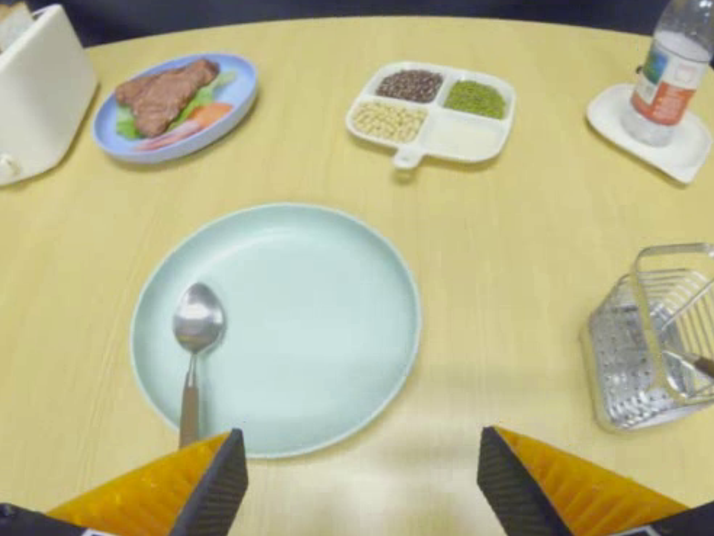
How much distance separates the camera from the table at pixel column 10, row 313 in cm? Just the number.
34.6

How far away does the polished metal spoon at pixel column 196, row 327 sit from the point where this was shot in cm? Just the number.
31.7

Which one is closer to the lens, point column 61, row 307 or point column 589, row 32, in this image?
point column 61, row 307

